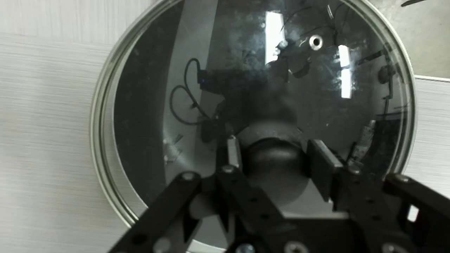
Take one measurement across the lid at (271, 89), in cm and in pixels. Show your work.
True size ≈ 25.1 cm
Opposite edges: (91, 122), (410, 65)
Size in the image = √((410 − 91)² + (122 − 65)²) = 324 px
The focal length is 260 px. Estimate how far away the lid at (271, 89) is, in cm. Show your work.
Distance from the camera = focal length × true size / size in the image = 260 × 25.1 / 324 = 20.1 cm
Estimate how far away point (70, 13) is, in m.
0.300
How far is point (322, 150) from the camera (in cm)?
15.1
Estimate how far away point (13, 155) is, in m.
0.353
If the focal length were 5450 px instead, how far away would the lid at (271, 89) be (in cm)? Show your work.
Distance from the camera = focal length × true size / size in the image = 5450 × 25.1 / 324 = 422.2 cm
